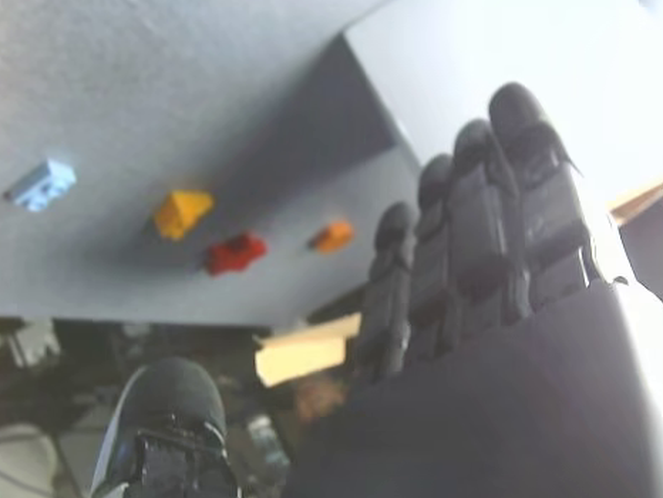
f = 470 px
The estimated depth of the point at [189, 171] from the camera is 35.0 centimeters.
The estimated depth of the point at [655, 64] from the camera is 22.7 centimeters.
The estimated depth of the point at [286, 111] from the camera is 33.5 centimeters.
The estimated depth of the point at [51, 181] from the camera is 28.5 centimeters.
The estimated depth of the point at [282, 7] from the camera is 25.6 centimeters.
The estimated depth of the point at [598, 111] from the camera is 23.0 centimeters.
